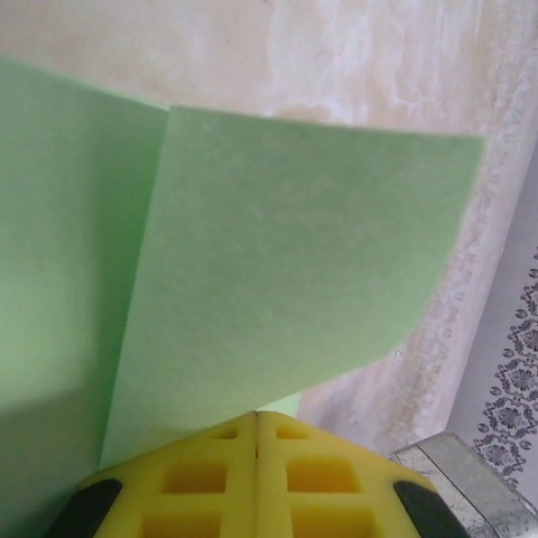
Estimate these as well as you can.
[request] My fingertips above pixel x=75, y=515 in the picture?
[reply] yes
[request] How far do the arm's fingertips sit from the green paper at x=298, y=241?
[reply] approx 2 in
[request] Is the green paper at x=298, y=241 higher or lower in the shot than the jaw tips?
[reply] higher
